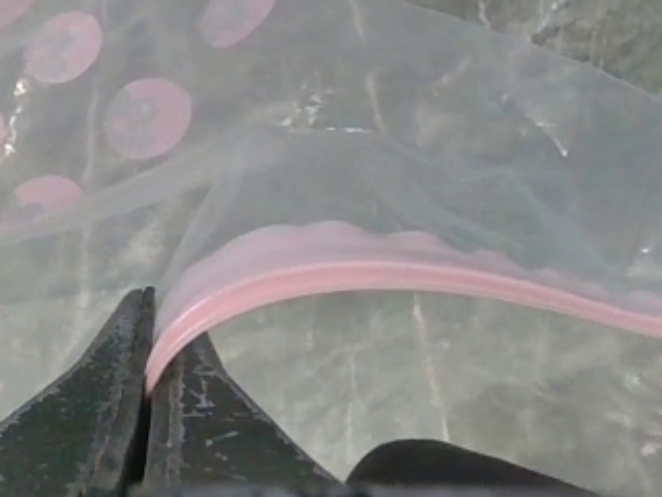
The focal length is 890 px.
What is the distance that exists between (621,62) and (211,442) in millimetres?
358

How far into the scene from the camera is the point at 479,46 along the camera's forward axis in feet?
1.30

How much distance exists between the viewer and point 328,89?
1.286 feet

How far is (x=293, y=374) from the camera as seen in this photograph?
399 millimetres

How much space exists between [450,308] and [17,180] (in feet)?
0.65

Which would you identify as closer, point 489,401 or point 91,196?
point 91,196

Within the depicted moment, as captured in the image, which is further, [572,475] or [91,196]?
[572,475]

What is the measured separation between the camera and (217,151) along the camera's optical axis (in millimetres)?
386

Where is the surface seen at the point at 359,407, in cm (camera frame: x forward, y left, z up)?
(40.1, -1.1, -6.9)

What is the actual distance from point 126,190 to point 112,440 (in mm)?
307

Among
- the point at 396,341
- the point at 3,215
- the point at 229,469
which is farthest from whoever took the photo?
the point at 396,341

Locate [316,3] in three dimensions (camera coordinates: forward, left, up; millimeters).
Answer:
(392, 7, 108)

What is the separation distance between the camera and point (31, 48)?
1.239 ft

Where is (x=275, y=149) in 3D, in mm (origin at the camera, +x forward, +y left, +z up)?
(389, 25, 43)

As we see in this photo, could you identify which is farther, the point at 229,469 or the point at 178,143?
the point at 178,143

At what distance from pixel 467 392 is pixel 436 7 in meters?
0.17

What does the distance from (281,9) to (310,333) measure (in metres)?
0.14

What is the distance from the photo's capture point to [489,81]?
397 millimetres

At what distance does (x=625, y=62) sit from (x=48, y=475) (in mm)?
374

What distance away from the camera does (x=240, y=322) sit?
1.297ft

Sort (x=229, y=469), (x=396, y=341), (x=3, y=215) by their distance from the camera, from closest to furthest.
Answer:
1. (x=229, y=469)
2. (x=3, y=215)
3. (x=396, y=341)

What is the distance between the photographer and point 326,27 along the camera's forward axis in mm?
392

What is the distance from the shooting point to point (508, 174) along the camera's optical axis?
397 millimetres
